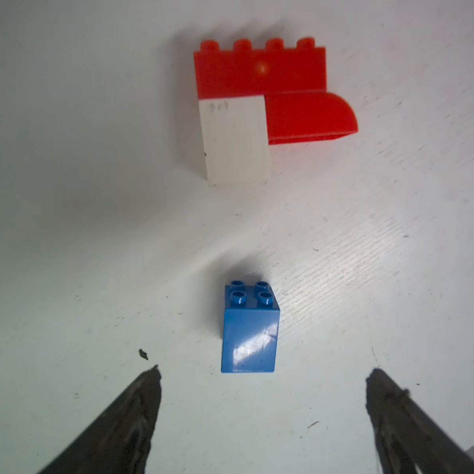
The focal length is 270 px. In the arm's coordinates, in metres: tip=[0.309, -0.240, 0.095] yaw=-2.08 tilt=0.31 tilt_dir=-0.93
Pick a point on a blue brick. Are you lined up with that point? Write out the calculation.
Blue brick: at (249, 328)
Going straight down, the gripper lands at: (252, 312)
Offset right in the picture ≈ -0.002 m
Offset up in the picture ≈ -0.009 m
Picture right, in the arm's axes = (cos(yaw), sin(yaw)) = (cos(-2.08), sin(-2.08)) = (-0.487, -0.873)
Picture up, in the arm's axes = (-sin(yaw), cos(yaw)) = (0.873, -0.487)
Move = offset right × picture right + offset up × picture up = -0.002 × (-0.487, -0.873) + (-0.009) × (0.873, -0.487) = (-0.007, 0.006) m
Goal = tip + move = (0.309, -0.240) + (-0.007, 0.006) = (0.302, -0.234) m
Length of the move = √((-0.007)² + 0.006²) = 0.009 m
Lined up (within 0.02 m)? 0.009 < 0.02, so yes
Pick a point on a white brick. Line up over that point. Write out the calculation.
White brick: at (234, 141)
Going straight down, the gripper lands at: (252, 312)
Offset right in the picture ≈ -0.008 m
Offset up in the picture ≈ 0.085 m
Picture right, in the arm's axes = (cos(yaw), sin(yaw)) = (cos(-2.08), sin(-2.08)) = (-0.487, -0.873)
Picture up, in the arm's axes = (-sin(yaw), cos(yaw)) = (0.873, -0.487)
Move = offset right × picture right + offset up × picture up = -0.008 × (-0.487, -0.873) + 0.085 × (0.873, -0.487) = (0.078, -0.034) m
Goal = tip + move = (0.309, -0.240) + (0.078, -0.034) = (0.387, -0.274) m
Length of the move = √(0.078² + (-0.034)²) = 0.085 m
Already lined up (within 0.02 m)? 0.085 ≥ 0.02, so no
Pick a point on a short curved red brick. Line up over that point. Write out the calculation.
Short curved red brick: at (309, 119)
Going straight down, the gripper lands at: (252, 312)
Offset right in the picture ≈ 0.030 m
Offset up in the picture ≈ 0.096 m
Picture right, in the arm's axes = (cos(yaw), sin(yaw)) = (cos(-2.08), sin(-2.08)) = (-0.487, -0.873)
Picture up, in the arm's axes = (-sin(yaw), cos(yaw)) = (0.873, -0.487)
Move = offset right × picture right + offset up × picture up = 0.030 × (-0.487, -0.873) + 0.096 × (0.873, -0.487) = (0.069, -0.073) m
Goal = tip + move = (0.309, -0.240) + (0.069, -0.073) = (0.378, -0.313) m
Length of the move = √(0.069² + (-0.073)²) = 0.100 m
Already lined up (within 0.02 m)? 0.100 ≥ 0.02, so no
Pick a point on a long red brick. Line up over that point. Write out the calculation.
Long red brick: at (259, 72)
Going straight down, the gripper lands at: (252, 312)
Offset right in the picture ≈ 0.005 m
Offset up in the picture ≈ 0.115 m
Picture right, in the arm's axes = (cos(yaw), sin(yaw)) = (cos(-2.08), sin(-2.08)) = (-0.487, -0.873)
Picture up, in the arm's axes = (-sin(yaw), cos(yaw)) = (0.873, -0.487)
Move = offset right × picture right + offset up × picture up = 0.005 × (-0.487, -0.873) + 0.115 × (0.873, -0.487) = (0.098, -0.060) m
Goal = tip + move = (0.309, -0.240) + (0.098, -0.060) = (0.407, -0.300) m
Length of the move = √(0.098² + (-0.060)²) = 0.115 m
Already lined up (within 0.02 m)? 0.115 ≥ 0.02, so no
